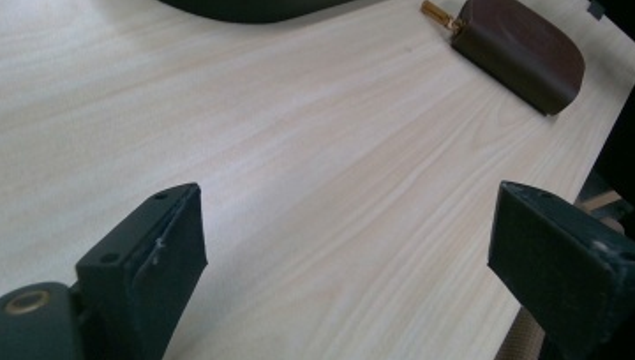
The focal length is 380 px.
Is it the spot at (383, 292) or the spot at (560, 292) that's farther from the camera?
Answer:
The spot at (383, 292), it's more distant.
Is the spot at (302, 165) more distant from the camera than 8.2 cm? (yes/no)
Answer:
Yes
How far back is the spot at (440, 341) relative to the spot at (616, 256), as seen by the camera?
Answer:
10.1 cm behind.
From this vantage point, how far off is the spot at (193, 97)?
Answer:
Looks like 17.5 cm.
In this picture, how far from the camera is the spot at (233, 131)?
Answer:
I'd say 17.5 cm.
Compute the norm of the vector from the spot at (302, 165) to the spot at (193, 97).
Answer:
They're about 5.9 cm apart.
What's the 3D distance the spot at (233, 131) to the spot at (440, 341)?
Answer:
I get 13.0 cm.
